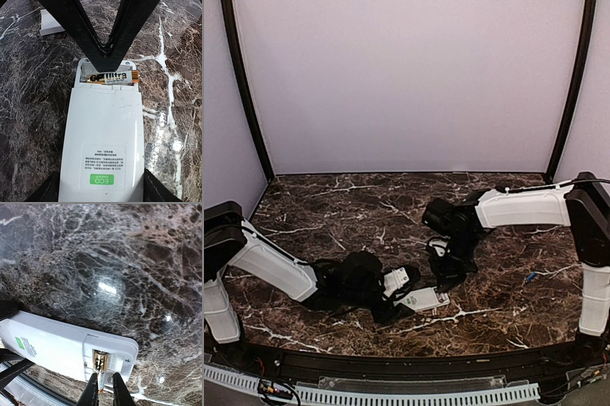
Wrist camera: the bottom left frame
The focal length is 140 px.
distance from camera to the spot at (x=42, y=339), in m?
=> Approx. 0.100 m
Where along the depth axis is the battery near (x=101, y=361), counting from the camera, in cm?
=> Approx. 9.3 cm
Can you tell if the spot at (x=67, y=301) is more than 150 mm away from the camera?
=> No
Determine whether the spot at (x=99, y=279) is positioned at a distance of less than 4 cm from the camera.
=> No
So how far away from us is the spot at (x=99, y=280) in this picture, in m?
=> Approx. 0.081 m
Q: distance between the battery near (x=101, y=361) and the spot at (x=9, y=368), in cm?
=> Approx. 10.4 cm
